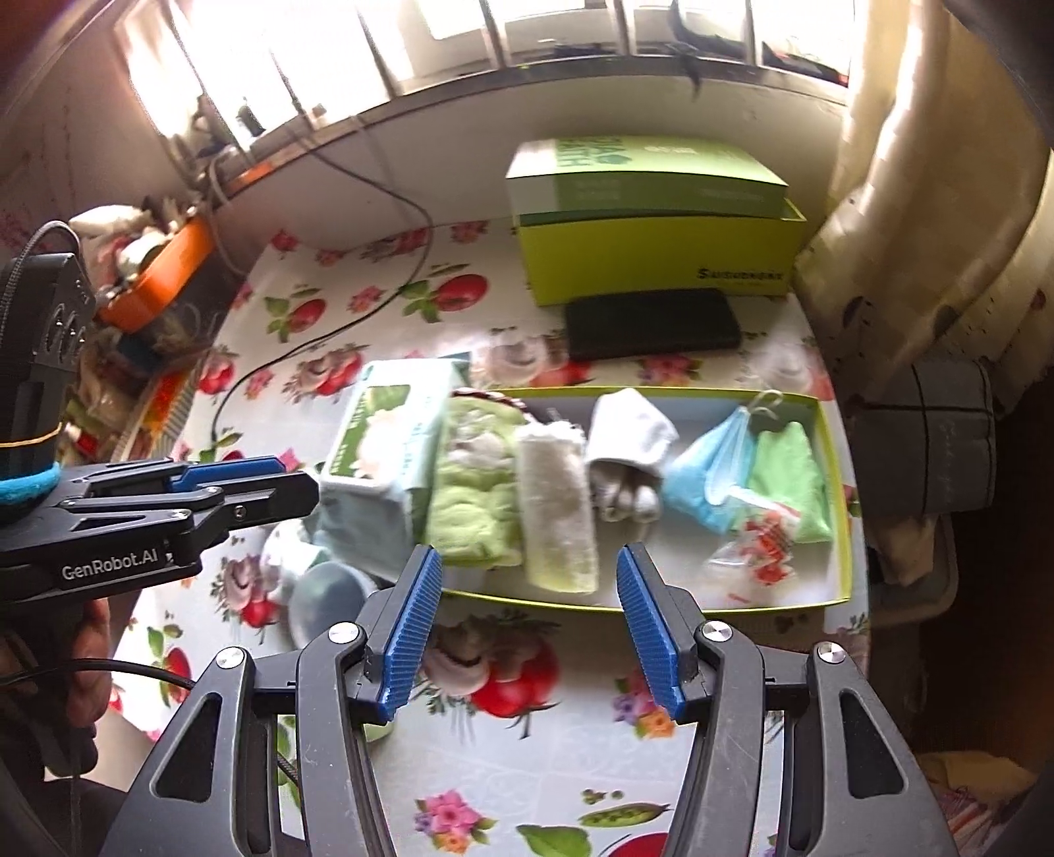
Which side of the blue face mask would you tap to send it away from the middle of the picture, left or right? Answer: Left
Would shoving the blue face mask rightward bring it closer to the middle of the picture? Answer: No
